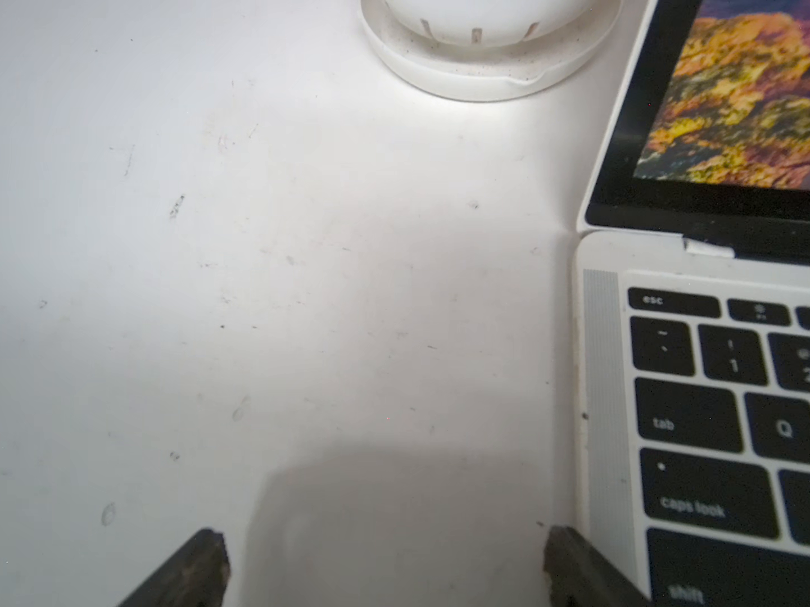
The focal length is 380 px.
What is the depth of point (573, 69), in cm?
15.9
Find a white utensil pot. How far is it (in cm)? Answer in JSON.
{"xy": [485, 52], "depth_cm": 15.3}
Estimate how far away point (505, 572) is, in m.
0.096
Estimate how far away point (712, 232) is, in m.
0.117
